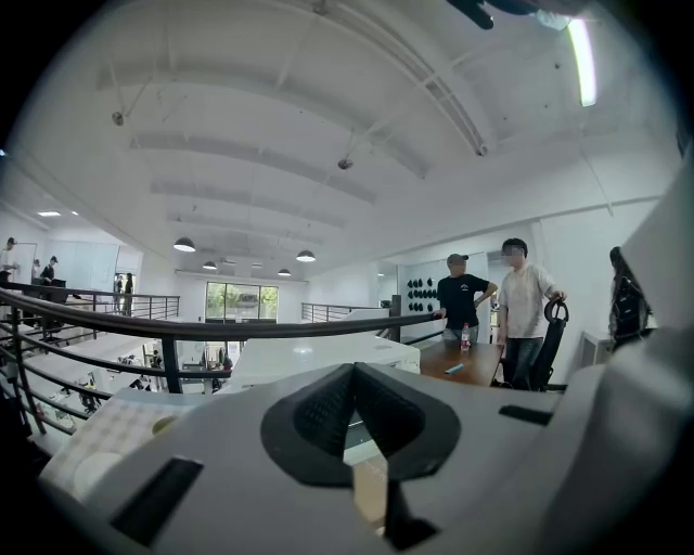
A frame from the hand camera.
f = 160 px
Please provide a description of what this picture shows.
The picture shows a wide-angle view from behind a gripper with dark jaws, overlooking a bright, white-walled building with an upper level, dark railings, hanging lamps, and two people standing beside a brown table.
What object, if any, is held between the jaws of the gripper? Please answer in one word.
Nothing
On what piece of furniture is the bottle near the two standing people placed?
On the brown table
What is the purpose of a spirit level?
A spirit level is used to check whether a surface is perfectly horizontal or vertical.
Order pixel (427,254) and the dark railing at (216,326) by distance to the camera: which is closest?
The dark railing at (216,326), by the look of it.
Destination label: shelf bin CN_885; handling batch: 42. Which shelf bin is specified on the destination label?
The specified shelf bin is CN_885.
